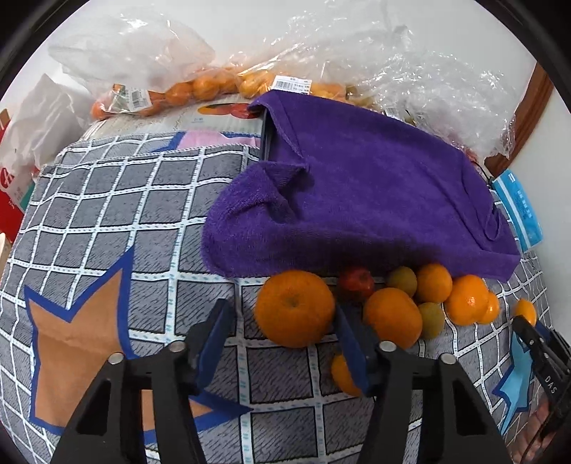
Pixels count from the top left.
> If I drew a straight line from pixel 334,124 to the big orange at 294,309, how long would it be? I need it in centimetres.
22.6
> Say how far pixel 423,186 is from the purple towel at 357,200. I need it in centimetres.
11.3
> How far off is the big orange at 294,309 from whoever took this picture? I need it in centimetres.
9.9
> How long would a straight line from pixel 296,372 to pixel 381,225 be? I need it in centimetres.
12.9
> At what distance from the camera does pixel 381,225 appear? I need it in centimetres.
16.7
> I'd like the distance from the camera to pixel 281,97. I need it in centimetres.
20.8
